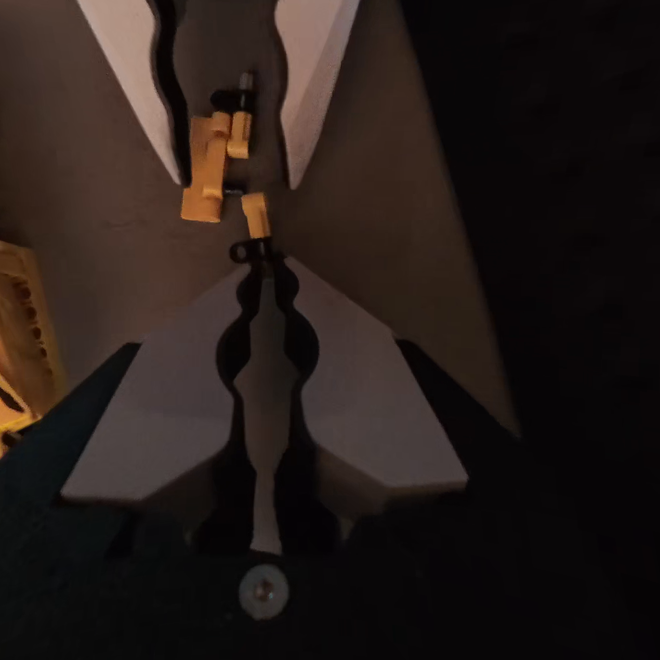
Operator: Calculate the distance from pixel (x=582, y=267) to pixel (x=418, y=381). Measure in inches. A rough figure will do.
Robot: 3 in
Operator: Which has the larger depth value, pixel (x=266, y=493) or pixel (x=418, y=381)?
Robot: Pixel (x=266, y=493)
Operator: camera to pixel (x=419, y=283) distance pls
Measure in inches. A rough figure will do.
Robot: 6 in
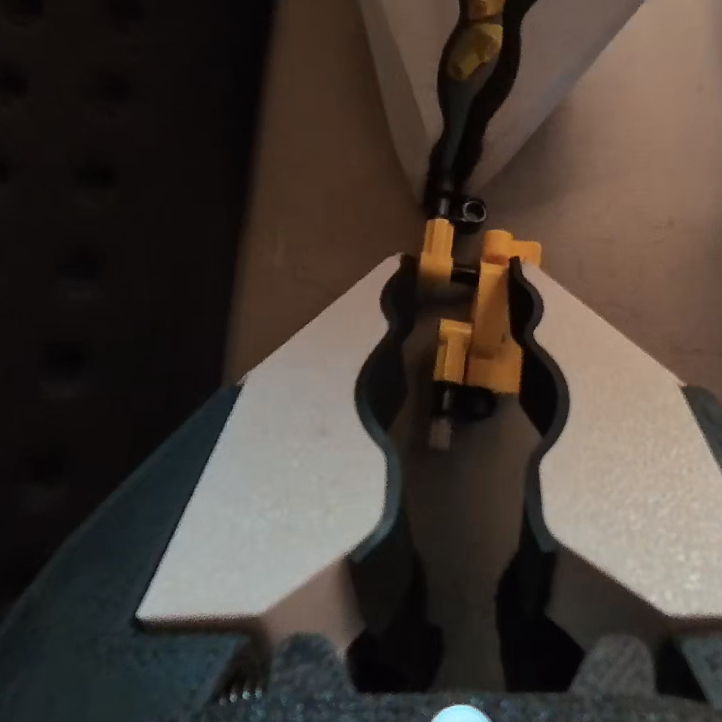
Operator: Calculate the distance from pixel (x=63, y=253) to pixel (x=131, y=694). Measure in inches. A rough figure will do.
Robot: 4 in
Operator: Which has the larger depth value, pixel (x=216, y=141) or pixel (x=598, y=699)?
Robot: Pixel (x=216, y=141)
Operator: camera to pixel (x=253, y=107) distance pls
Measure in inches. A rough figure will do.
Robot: 7 in
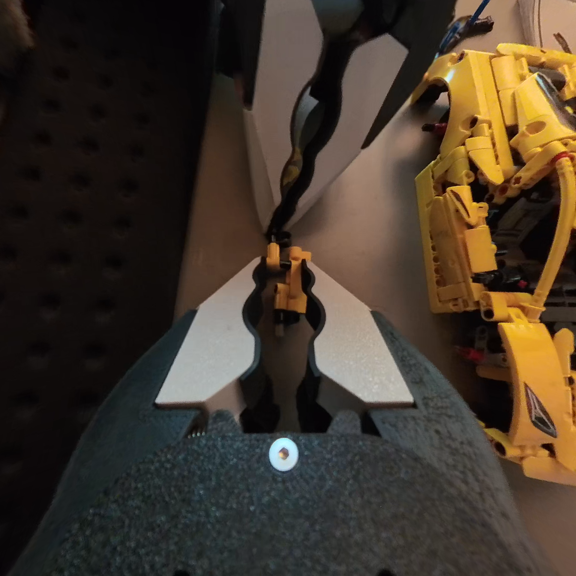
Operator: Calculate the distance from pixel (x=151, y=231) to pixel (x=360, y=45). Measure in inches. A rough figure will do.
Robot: 5 in
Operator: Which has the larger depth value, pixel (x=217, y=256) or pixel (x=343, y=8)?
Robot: Pixel (x=217, y=256)
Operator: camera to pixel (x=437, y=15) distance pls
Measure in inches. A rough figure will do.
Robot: 4 in
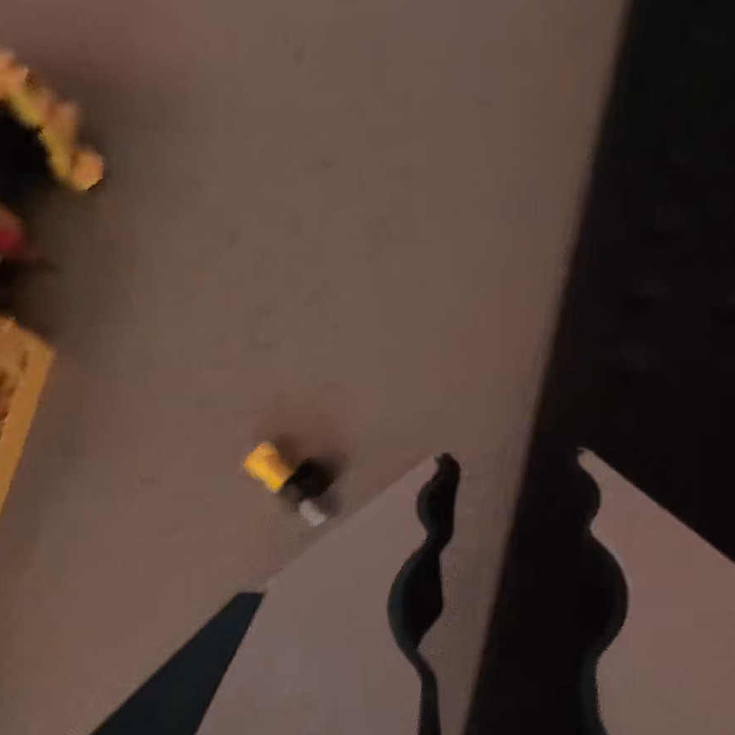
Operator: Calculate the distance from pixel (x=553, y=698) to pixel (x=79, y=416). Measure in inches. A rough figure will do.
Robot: 7 in
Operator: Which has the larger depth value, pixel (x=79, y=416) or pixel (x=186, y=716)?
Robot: Pixel (x=79, y=416)
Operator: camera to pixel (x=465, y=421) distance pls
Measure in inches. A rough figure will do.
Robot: 8 in
